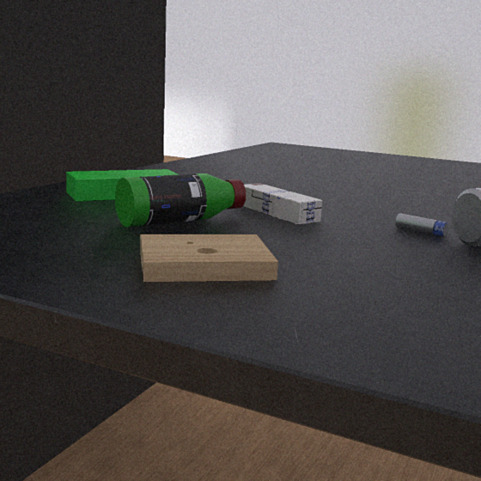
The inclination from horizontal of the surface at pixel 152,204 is 88 degrees.
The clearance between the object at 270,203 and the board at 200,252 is 0.113 metres.
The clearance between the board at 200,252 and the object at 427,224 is 0.180 metres.
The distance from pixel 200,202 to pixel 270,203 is 0.091 metres.
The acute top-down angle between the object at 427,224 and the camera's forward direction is 51 degrees.
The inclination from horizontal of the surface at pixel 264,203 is 90 degrees.
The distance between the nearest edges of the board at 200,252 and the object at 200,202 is 0.065 metres.
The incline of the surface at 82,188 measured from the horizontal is 90 degrees.
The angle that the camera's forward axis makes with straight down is 75 degrees.
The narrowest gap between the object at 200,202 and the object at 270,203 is 0.030 metres.
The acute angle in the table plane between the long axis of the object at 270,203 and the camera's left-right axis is 54 degrees.
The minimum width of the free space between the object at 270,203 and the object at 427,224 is 0.074 metres.
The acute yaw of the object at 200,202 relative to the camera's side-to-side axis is 33 degrees.
